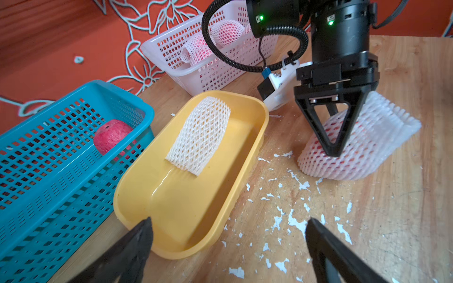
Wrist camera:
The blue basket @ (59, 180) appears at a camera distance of 34.0 centimetres.
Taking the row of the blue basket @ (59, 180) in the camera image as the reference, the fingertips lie below it.
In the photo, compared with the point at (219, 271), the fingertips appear higher.
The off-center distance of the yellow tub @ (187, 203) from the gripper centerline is 6.6 centimetres left.
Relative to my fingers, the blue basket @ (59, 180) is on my left.
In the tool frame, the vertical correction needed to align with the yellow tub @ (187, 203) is 11.5 centimetres down.
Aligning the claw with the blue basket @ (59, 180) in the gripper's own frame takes 36.5 centimetres left and 14.4 centimetres down.
